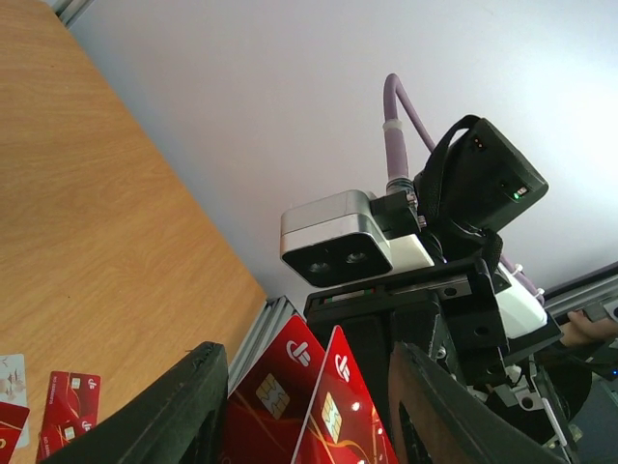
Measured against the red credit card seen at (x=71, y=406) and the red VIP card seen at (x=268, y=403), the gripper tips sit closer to the red VIP card.
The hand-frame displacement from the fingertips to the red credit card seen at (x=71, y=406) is 247 mm left, 263 mm down and 194 mm forward.
